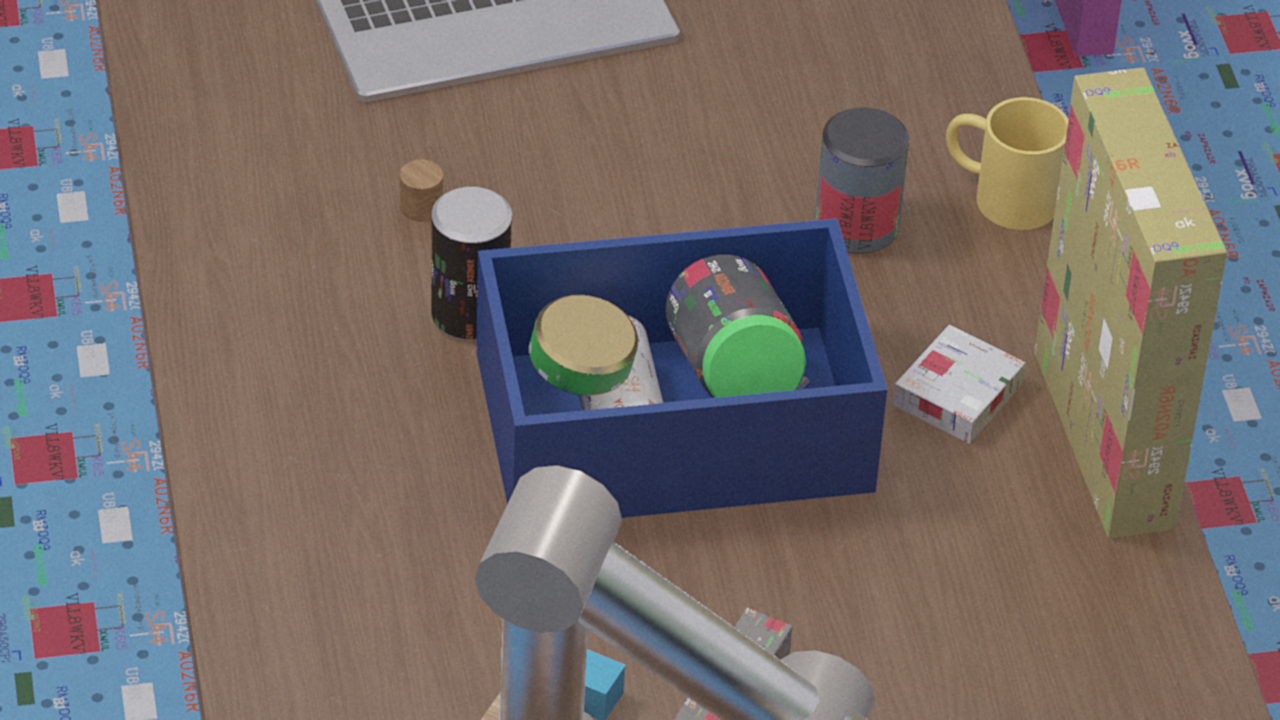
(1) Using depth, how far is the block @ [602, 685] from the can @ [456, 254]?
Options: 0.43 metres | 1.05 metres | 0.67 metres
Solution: 0.43 metres
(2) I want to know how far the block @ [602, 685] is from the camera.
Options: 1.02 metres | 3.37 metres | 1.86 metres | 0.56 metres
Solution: 3.37 metres
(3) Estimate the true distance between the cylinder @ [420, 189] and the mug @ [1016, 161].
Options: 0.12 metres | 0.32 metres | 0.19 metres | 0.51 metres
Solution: 0.51 metres
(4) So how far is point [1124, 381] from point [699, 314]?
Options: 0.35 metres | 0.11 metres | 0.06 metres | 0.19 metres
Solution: 0.35 metres
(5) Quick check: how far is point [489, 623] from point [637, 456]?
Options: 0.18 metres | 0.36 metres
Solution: 0.18 metres
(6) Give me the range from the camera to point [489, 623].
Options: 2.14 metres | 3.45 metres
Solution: 3.45 metres
